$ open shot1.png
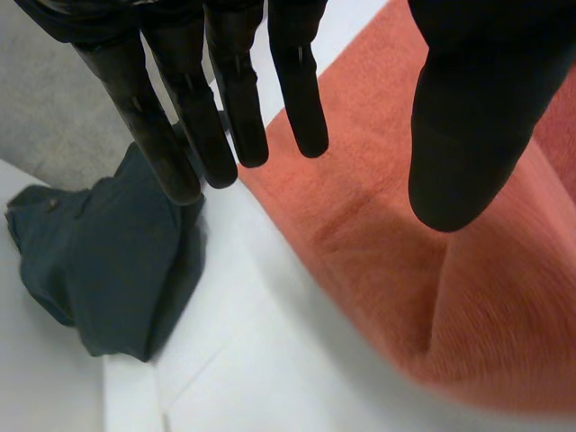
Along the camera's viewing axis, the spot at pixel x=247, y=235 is 33.2 cm out.
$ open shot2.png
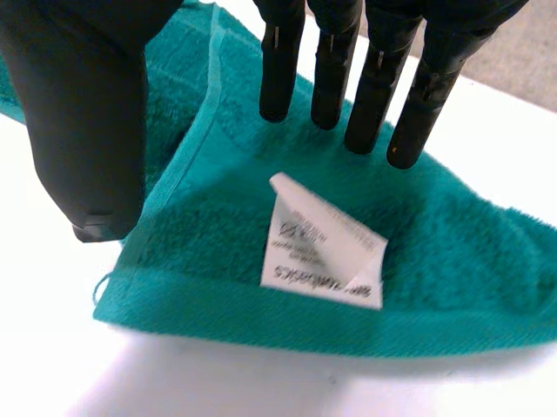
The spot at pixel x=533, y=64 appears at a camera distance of 54.7 cm.
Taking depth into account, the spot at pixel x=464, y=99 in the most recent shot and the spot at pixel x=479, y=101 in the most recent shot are 3.8 cm apart.
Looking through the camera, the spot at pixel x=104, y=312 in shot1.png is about 30.6 cm away.
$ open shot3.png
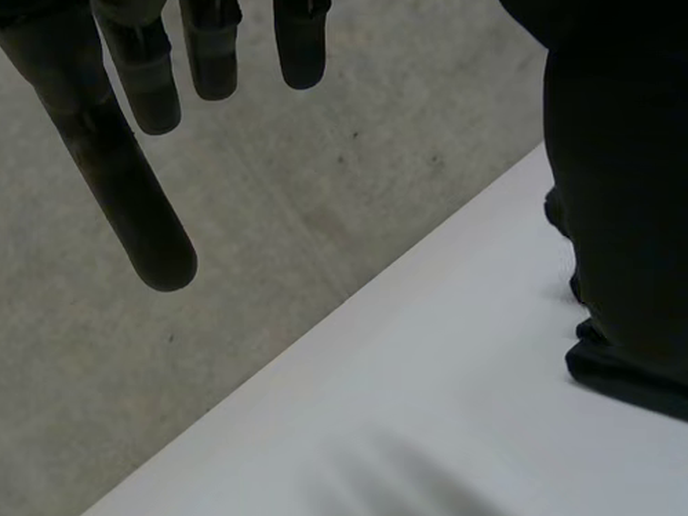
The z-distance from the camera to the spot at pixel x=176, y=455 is 58.3 cm.
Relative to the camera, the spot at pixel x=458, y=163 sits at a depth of 77.4 cm.
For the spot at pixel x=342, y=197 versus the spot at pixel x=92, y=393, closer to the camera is the spot at pixel x=92, y=393.
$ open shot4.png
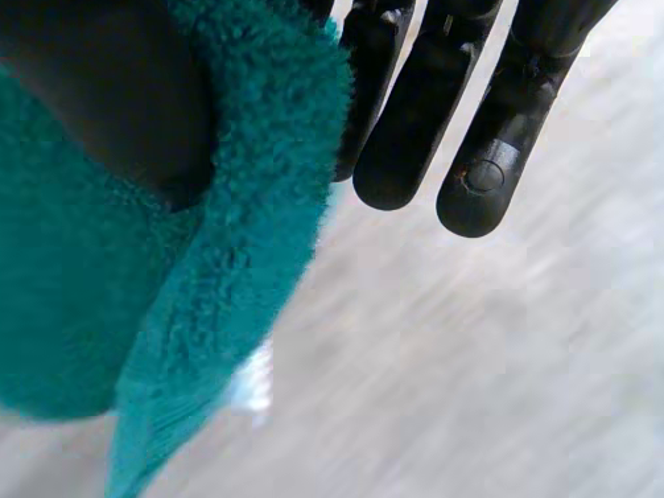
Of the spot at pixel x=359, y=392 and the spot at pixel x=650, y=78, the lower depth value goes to the spot at pixel x=359, y=392.
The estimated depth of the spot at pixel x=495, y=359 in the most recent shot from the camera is 55.4 cm.
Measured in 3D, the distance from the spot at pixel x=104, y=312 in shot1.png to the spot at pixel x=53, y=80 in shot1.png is 49.3 cm.
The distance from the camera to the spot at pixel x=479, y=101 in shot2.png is 47.8 cm.
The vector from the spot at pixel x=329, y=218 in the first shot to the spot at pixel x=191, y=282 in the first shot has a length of 15.4 cm.
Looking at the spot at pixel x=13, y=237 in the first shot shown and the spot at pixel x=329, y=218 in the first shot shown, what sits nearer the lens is the spot at pixel x=329, y=218 in the first shot shown.
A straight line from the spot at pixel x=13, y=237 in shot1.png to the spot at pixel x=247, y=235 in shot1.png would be 31.8 cm long.
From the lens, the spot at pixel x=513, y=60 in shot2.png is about 55.7 cm away.
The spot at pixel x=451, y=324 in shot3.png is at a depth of 44.9 cm.
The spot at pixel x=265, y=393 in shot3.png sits 58.3 cm from the camera.
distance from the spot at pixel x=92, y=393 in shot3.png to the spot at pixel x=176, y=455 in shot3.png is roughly 12.8 cm
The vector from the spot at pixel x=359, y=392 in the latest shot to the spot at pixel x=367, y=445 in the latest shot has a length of 5.0 cm.
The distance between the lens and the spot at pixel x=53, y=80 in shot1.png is 59.6 cm.
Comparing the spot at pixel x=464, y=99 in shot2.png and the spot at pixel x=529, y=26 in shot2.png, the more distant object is the spot at pixel x=529, y=26 in shot2.png.
